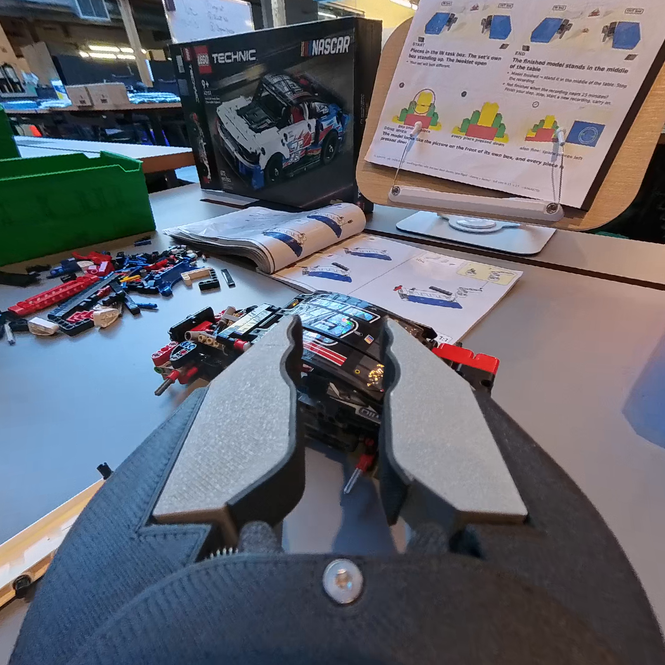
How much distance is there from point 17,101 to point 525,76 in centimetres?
512.2

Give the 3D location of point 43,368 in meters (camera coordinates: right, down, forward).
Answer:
(-0.248, 0.033, 0.293)

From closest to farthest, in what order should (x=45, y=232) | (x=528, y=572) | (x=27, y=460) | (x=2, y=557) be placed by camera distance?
1. (x=528, y=572)
2. (x=2, y=557)
3. (x=27, y=460)
4. (x=45, y=232)

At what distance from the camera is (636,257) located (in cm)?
44.6

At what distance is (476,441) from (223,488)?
5.7 centimetres

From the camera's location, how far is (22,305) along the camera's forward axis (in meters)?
0.368

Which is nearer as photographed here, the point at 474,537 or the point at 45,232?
the point at 474,537

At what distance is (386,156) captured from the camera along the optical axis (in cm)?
48.2

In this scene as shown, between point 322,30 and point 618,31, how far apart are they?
0.366 m

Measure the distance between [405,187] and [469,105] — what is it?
0.122 meters

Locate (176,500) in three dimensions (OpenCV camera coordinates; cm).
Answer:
(-3.0, 3.3, 6.4)

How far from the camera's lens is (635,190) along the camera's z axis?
0.366 meters

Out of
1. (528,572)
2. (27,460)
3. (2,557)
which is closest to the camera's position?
(528,572)

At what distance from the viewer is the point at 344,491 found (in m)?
0.188

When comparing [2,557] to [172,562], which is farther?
[2,557]

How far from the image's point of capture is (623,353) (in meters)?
0.280

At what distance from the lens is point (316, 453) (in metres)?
0.210

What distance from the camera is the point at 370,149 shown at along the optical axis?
1.617 feet

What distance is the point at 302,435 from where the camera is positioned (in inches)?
8.68

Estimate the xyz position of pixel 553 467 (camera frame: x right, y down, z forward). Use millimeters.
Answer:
(48, 30, 69)

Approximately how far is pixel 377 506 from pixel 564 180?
41.9cm

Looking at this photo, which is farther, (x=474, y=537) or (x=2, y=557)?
(x=2, y=557)

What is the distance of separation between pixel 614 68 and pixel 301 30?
416 millimetres
